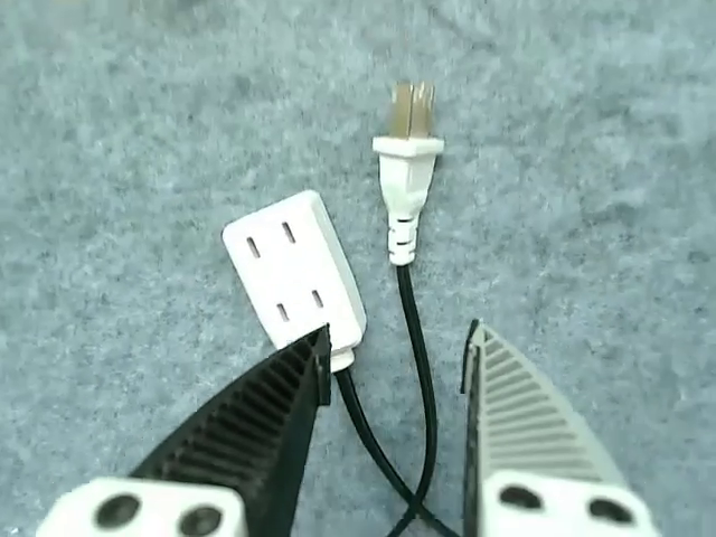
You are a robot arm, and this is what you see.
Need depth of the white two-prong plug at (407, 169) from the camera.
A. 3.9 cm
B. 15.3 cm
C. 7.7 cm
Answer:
B. 15.3 cm
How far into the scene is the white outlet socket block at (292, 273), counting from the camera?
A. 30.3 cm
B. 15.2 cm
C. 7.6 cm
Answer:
B. 15.2 cm
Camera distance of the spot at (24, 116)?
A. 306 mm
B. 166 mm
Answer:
B. 166 mm
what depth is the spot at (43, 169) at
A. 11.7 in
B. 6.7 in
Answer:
B. 6.7 in
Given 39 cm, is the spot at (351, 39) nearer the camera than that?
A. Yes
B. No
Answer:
A. Yes
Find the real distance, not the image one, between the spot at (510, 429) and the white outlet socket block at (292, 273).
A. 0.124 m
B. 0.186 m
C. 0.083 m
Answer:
C. 0.083 m
